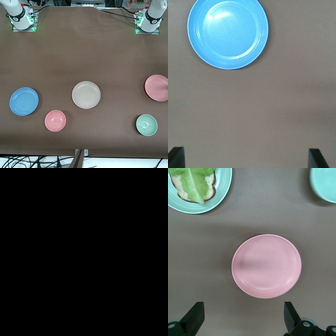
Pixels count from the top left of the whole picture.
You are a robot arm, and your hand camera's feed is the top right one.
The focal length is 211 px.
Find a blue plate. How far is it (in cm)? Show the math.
Location: (228, 27)
Edges: (187, 28), (268, 28)
Span in the image = 268 - 187 = 81 px
True span: about 20.1 cm
Distance = focal length * true span / span in the image = 211 * 20.1 / 81 = 52.4 cm
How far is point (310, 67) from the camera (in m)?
0.556
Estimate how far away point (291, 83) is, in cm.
56.4
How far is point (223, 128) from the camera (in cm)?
58.7
